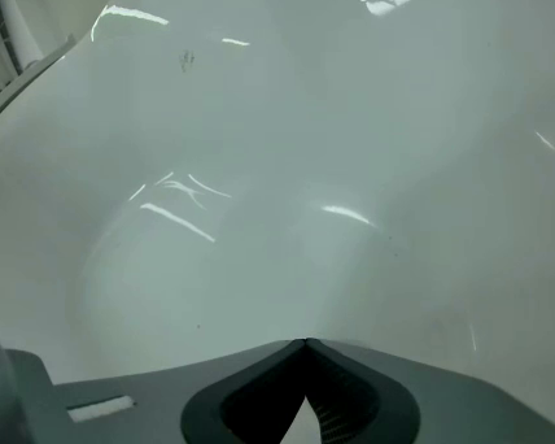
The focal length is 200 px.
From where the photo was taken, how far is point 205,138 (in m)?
0.330

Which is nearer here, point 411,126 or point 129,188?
point 411,126

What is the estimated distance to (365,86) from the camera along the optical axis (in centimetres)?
15.7

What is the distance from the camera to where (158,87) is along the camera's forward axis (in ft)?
1.044

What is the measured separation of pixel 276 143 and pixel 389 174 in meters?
0.150

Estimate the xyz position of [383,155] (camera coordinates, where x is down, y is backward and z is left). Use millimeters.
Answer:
(-71, -180, -107)

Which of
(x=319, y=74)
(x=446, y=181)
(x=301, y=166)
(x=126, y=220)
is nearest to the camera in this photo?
(x=446, y=181)

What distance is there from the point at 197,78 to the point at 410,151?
1.029 ft

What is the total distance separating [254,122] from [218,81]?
85mm

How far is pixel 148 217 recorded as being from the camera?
1.384ft

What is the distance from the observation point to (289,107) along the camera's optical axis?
21.9 cm

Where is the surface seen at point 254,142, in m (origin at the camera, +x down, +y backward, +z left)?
(-0.115, -0.277, 0.034)

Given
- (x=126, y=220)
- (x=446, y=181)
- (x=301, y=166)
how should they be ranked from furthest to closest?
(x=126, y=220), (x=301, y=166), (x=446, y=181)

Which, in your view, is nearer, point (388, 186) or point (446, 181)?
point (446, 181)

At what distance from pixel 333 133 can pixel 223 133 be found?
18.2 centimetres

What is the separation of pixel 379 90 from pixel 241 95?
17.6 centimetres

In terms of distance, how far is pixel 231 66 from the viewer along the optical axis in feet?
0.744

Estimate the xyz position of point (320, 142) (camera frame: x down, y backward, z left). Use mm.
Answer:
(-95, -219, -49)

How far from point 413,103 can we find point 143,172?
0.597 m

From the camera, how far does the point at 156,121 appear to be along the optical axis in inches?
14.73

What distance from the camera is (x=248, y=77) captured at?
22.4 centimetres

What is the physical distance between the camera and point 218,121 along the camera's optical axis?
11.61 inches
